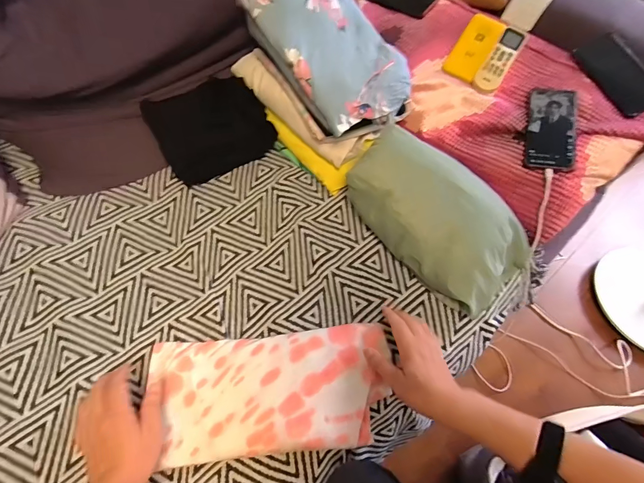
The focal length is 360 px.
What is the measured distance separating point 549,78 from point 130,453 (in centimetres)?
88.2

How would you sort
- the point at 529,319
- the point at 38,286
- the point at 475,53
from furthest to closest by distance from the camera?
the point at 529,319
the point at 475,53
the point at 38,286

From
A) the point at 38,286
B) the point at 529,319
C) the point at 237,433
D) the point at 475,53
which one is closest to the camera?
the point at 237,433

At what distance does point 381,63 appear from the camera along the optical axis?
1.891 ft

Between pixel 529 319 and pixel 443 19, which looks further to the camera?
pixel 529 319

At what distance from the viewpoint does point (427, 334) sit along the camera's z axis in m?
0.51

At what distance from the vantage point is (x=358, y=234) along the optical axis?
0.64 metres

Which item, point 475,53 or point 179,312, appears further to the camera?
point 475,53

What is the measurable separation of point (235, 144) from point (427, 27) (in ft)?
1.51

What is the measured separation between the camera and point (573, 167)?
58.5cm

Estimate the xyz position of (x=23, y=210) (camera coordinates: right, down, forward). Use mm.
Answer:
(-551, -58, 656)

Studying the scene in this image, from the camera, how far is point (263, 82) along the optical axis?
0.68 m

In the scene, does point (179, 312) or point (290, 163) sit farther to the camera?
point (290, 163)

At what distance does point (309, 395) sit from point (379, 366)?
10.4 cm

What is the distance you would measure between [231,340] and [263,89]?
0.47m

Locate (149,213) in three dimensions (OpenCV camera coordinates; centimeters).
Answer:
(-32.8, -5.3, 67.6)

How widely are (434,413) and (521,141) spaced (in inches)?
18.60

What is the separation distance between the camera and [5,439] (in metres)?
0.48

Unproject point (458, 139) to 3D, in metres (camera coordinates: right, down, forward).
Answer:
(0.249, -0.185, 0.646)

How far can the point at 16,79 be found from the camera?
0.58 metres

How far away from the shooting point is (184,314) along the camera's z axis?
591mm

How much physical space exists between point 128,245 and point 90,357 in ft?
0.64

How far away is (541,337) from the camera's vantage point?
102.4 cm
